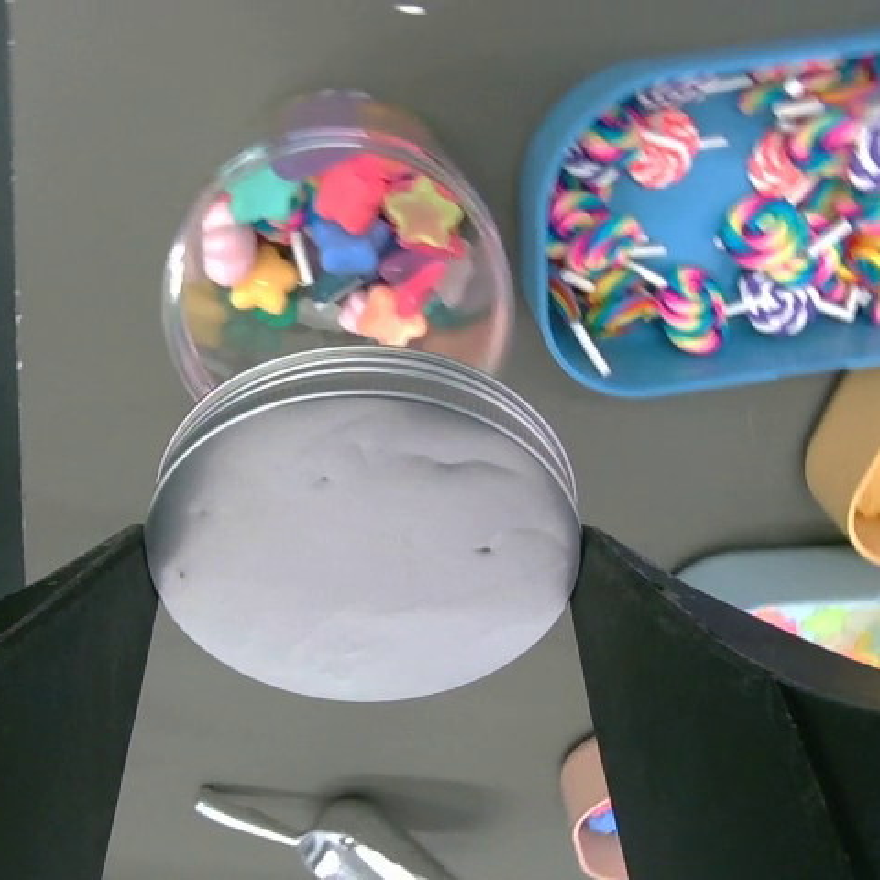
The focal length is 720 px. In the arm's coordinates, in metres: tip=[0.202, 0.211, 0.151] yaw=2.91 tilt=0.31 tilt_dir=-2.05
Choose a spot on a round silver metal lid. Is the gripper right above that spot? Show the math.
Round silver metal lid: pixel (362, 532)
Going straight down, the gripper lands at: (367, 543)
Offset right in the image ≈ -0.002 m
Offset up in the image ≈ 0.014 m
Image right, in the arm's axes = (cos(yaw), sin(yaw)) = (cos(2.91), sin(2.91)) = (-0.973, 0.230)
Image up, in the arm's axes = (-sin(yaw), cos(yaw)) = (-0.230, -0.973)
Move = offset right × image right + offset up × image up = -0.002 × (-0.973, 0.230) + 0.014 × (-0.230, -0.973) = (-0.001, -0.014) m
Target = tip + move = (0.202, 0.211) + (-0.001, -0.014) = (0.201, 0.197) m
Length of the move = √((-0.001)² + (-0.014)²) = 0.014 m
Lined up (within 0.02 m)? 0.014 < 0.02, so yes
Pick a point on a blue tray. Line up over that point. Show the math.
Blue tray: pixel (681, 215)
Going straight down, the gripper lands at: (367, 543)
Offset right in the image ≈ 0.119 m
Offset up in the image ≈ 0.032 m
Image right, in the arm's axes = (cos(yaw), sin(yaw)) = (cos(2.91), sin(2.91)) = (-0.973, 0.230)
Image up, in the arm's axes = (-sin(yaw), cos(yaw)) = (-0.230, -0.973)
Move = offset right × image right + offset up × image up = 0.119 × (-0.973, 0.230) + 0.032 × (-0.230, -0.973) = (-0.123, -0.004) m
Target = tip + move = (0.202, 0.211) + (-0.123, -0.004) = (0.079, 0.207) m
Length of the move = √((-0.123)² + (-0.004)²) = 0.123 m
Lined up before the move (within 0.02 m)? 0.123 ≥ 0.02, so no
